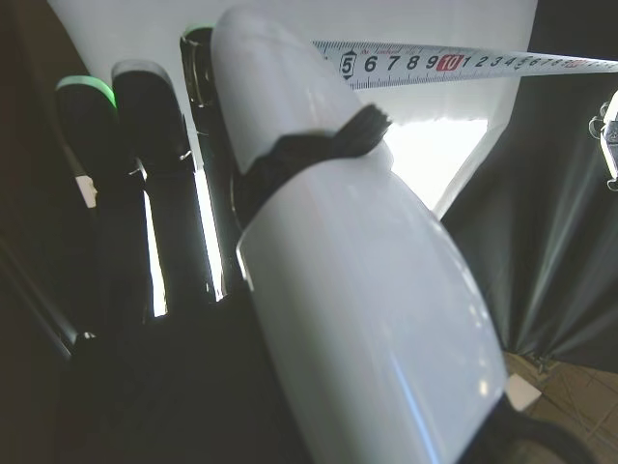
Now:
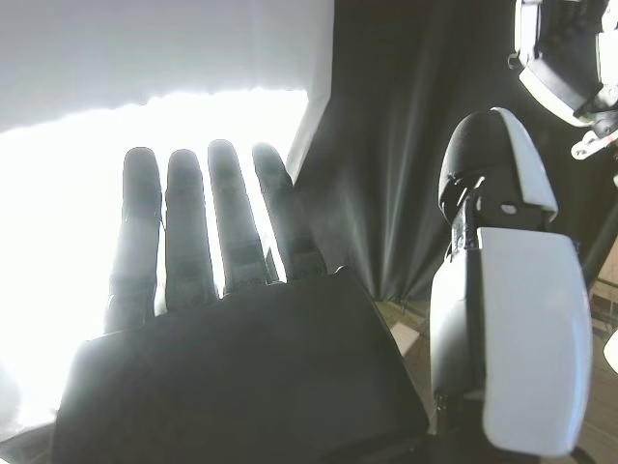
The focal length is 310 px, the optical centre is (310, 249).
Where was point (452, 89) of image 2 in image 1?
out of view
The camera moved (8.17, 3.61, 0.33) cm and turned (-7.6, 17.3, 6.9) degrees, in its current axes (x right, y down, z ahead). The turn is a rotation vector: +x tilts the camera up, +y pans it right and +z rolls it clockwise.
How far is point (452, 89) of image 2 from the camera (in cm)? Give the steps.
In image 1: out of view, so can't triangulate
Depth ≈ 72.7 cm
